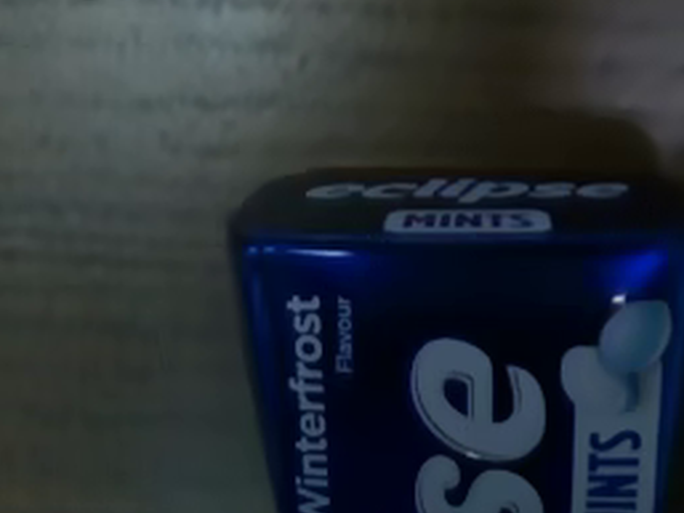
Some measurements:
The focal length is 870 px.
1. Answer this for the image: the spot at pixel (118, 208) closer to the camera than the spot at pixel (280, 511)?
No
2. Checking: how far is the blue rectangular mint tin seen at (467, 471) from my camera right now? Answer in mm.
65
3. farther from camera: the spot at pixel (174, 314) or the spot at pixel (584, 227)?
spot at pixel (174, 314)
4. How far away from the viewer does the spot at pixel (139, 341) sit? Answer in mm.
101
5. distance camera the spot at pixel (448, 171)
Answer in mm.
89
